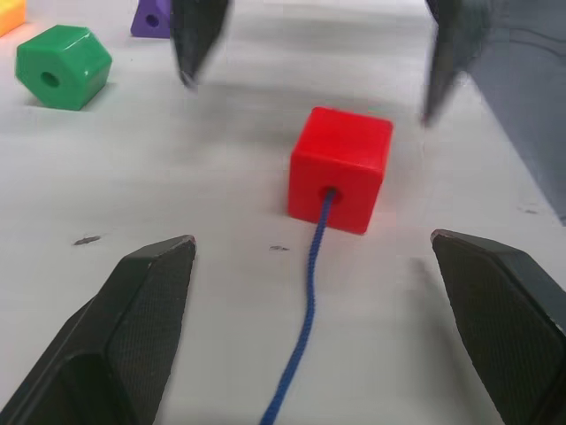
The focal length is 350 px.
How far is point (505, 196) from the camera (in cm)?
13.9
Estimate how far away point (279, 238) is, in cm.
11.7
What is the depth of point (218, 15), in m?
0.126
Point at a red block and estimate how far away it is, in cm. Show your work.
Location: (341, 168)
Endpoints: (290, 156), (383, 179)
Span in the image = sqrt((383 - 290)^2 + (179 - 156)^2) = 96 px
True span: about 2.8 cm
Distance from the camera = focal length * true span / span in the image = 350 * 2.8 / 96 = 10.2 cm
